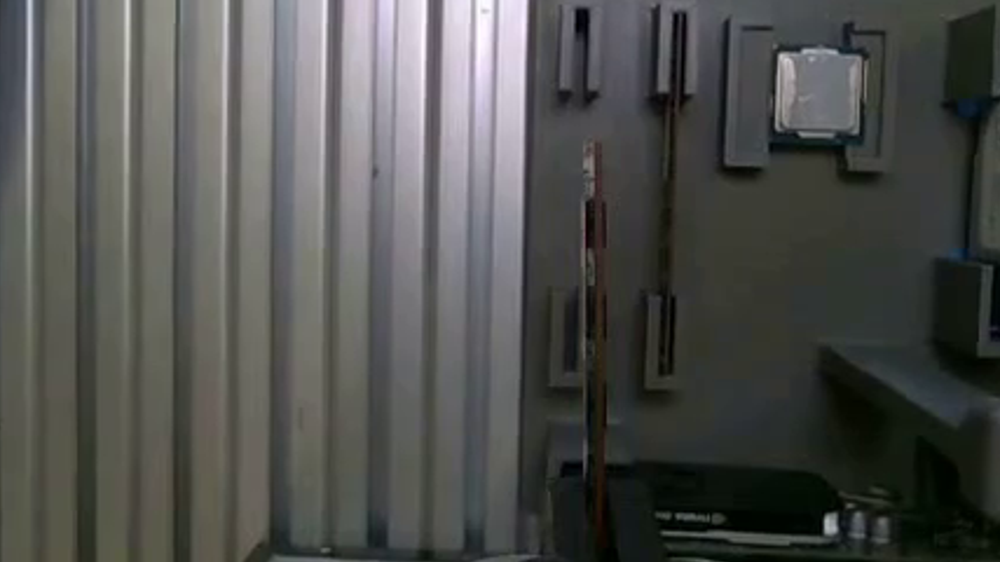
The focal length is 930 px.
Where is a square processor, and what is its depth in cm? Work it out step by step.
Location: (816, 80)
Opposite edges: (819, 48), (819, 144)
Size in the image = 144 − 48 = 96 px
Actual size ≈ 3.6 cm
Distance from the camera = focal length × actual size / size in the image = 930 × 3.6 / 96 = 34.9 cm
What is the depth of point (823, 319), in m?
0.363
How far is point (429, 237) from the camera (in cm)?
37.1
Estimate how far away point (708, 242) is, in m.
0.362
